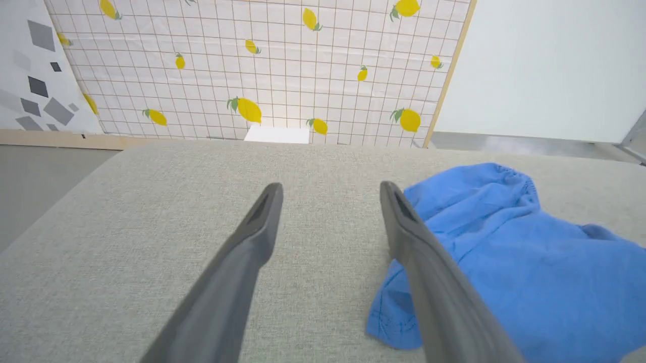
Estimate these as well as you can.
Checking: how far is the point at (505, 258) from my camera right now (centimeters)? Just the number.
Answer:
16.6
Figure out whether the point at (500, 59) or the point at (126, 264) is nearer the camera.
Answer:
point at (126, 264)
How far does the camera sit from the point at (130, 107) (centimeters)? Just the number.
Answer:
86.3
What is the direct line distance between the point at (500, 59) and the point at (505, 258) (centimeters)? Just the number.
Answer:
107.7
Taking 4 centimeters as the threshold, is the point at (418, 230) beyond it from the camera? Yes or no?
Answer:
Yes.
Camera-wise, the point at (490, 92) or the point at (359, 23), which is closer?
Answer:
point at (359, 23)
Estimate how far the point at (418, 230) lies from the point at (490, 92) in the physical scene. (in centimeters) Just the number.
Answer:
120.6
What's the distance between the point at (359, 23) and the point at (130, 107) (centimeters)? Just the number.
Answer:
83.6
